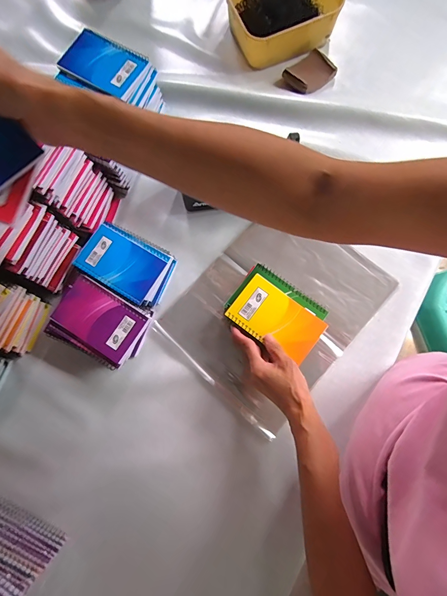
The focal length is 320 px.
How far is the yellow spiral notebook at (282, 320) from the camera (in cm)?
48.0
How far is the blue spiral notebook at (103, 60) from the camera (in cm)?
53.0
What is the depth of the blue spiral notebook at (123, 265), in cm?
52.1
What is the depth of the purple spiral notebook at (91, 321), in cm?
48.9
